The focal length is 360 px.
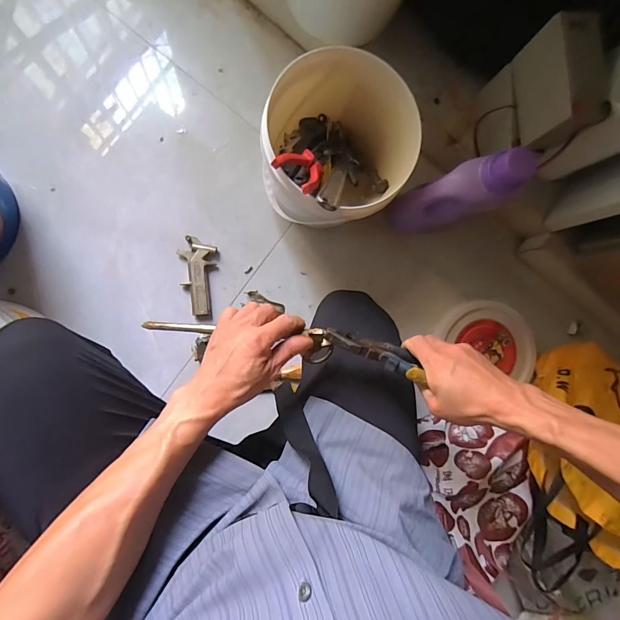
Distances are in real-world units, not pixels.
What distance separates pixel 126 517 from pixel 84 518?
0.105 feet

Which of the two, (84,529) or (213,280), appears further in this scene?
(213,280)

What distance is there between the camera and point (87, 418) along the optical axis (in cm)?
37.3

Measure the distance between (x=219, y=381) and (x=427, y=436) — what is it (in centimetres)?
48.1

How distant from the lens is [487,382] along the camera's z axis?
0.379 m

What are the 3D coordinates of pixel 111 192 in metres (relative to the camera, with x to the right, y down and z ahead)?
(-0.364, -0.216, 0.652)

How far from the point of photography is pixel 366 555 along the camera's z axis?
251mm

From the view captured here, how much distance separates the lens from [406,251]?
2.341ft

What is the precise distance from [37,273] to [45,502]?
1.494 feet

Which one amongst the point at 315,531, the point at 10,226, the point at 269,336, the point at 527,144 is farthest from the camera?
the point at 10,226

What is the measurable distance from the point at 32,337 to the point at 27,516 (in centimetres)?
17.2

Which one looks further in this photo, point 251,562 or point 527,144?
point 527,144

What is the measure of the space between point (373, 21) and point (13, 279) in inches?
31.21

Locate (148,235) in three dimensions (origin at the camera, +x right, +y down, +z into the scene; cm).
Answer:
(-30.1, -13.8, 66.1)

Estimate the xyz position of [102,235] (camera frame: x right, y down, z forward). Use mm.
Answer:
(-380, -136, 652)

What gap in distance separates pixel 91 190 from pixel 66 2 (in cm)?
131.4

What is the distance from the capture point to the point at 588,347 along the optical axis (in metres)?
0.667

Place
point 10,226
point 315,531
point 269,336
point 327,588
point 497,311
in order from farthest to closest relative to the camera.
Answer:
point 497,311 → point 10,226 → point 269,336 → point 315,531 → point 327,588

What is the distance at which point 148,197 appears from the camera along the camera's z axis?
66.1 centimetres

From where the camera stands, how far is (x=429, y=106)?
680mm

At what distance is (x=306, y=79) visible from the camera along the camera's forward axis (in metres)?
0.541

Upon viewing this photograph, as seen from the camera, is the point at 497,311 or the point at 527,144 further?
the point at 497,311

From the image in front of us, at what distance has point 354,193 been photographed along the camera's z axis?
2.296 feet
